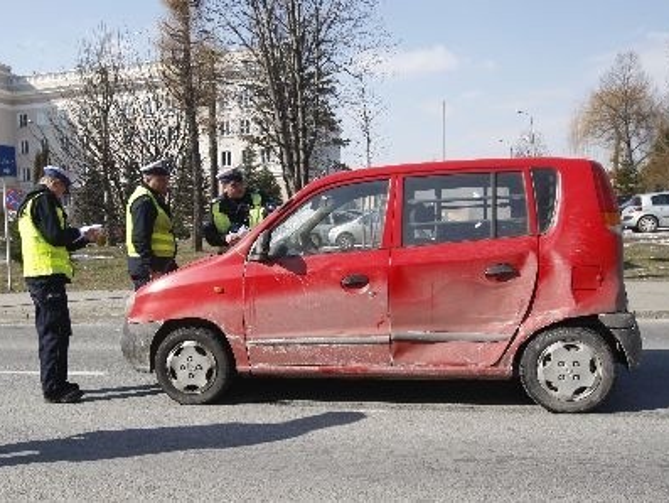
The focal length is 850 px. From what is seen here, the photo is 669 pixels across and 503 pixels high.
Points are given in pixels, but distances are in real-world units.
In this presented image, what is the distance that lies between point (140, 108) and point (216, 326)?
3009 centimetres

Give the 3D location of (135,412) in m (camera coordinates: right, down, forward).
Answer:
(-1.48, 1.20, 6.24)

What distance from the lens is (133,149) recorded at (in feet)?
111

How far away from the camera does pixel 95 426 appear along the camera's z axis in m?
5.86

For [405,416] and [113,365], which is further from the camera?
[113,365]

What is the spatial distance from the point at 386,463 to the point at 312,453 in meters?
0.48

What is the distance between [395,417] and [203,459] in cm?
152

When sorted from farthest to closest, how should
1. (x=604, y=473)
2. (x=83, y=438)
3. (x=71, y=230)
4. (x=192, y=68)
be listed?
(x=192, y=68)
(x=71, y=230)
(x=83, y=438)
(x=604, y=473)

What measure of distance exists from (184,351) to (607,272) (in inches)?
122

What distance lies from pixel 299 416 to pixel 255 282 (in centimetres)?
101

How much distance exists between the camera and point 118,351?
30.4ft

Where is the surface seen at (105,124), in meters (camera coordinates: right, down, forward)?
(-9.23, -5.13, 33.79)

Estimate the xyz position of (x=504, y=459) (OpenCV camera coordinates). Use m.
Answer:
(0.96, 1.18, 4.91)

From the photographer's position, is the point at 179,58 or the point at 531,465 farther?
the point at 179,58

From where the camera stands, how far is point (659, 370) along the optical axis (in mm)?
7532

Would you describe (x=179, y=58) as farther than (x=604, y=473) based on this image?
Yes

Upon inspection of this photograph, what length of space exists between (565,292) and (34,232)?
3922 millimetres

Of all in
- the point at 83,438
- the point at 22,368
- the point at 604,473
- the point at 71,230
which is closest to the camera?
the point at 604,473

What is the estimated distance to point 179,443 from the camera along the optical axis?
5.37 m

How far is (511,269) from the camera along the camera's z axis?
589 cm

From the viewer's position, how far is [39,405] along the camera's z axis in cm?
653

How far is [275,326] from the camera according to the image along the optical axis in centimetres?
621

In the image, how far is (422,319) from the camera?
19.6 feet
